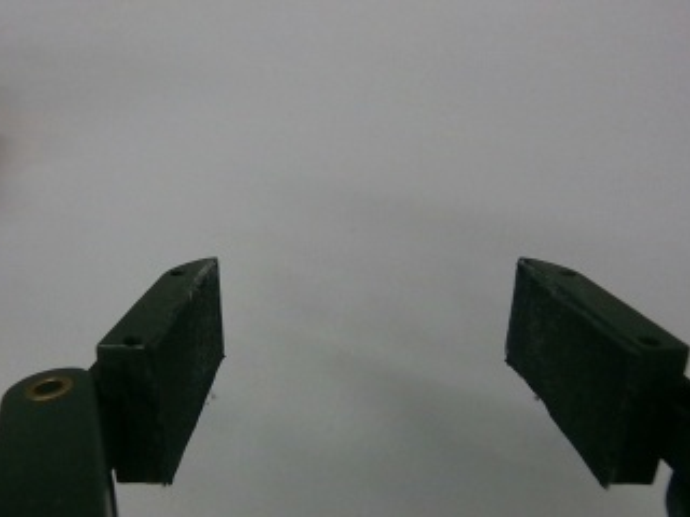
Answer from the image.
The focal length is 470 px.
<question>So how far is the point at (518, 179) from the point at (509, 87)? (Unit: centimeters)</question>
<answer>About 6.1 cm</answer>
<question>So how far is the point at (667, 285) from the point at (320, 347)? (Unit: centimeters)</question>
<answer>About 11.1 cm</answer>
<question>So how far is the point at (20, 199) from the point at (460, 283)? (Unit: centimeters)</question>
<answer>About 16.7 cm</answer>
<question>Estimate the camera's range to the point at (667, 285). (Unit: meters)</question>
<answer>About 0.151 m</answer>
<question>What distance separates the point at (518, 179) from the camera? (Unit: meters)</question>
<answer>About 0.180 m</answer>
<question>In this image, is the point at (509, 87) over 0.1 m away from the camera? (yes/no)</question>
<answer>Yes</answer>
